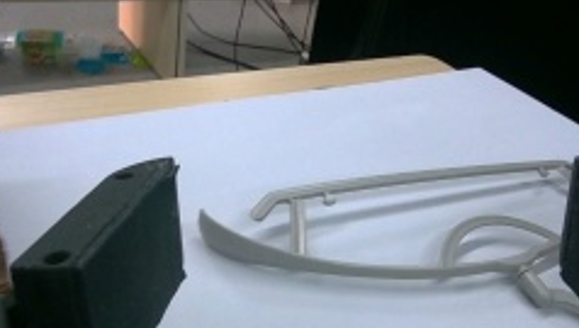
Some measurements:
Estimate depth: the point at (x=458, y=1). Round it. 1.3 m
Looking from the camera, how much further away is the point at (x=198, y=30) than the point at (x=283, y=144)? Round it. 1.6 m
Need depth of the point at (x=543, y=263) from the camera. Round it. 0.4 m
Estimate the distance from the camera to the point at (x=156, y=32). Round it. 1.9 m
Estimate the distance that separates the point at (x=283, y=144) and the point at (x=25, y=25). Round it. 2.0 m
